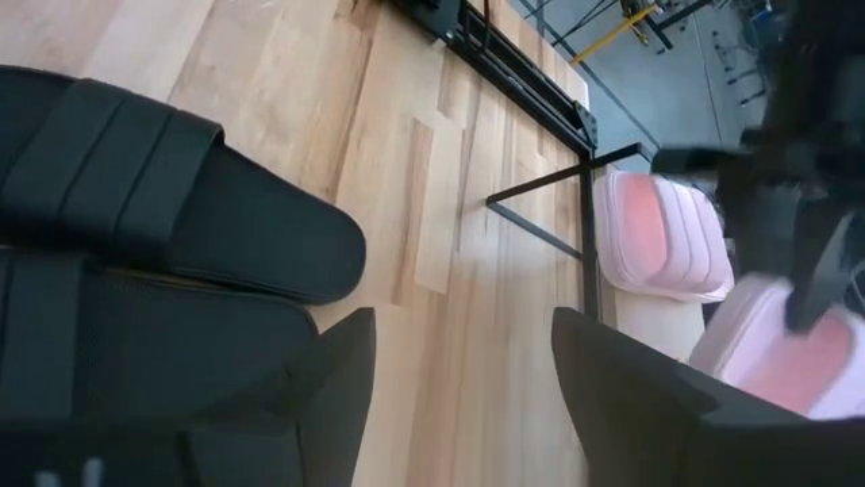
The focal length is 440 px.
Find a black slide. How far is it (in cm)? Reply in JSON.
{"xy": [127, 184], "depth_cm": 21.7}
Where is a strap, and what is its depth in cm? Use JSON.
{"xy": [41, 276], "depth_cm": 18.4}
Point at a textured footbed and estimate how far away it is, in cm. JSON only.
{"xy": [262, 237], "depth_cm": 29.0}
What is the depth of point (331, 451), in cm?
6.9
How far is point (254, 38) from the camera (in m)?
0.36
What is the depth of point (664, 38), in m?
4.22
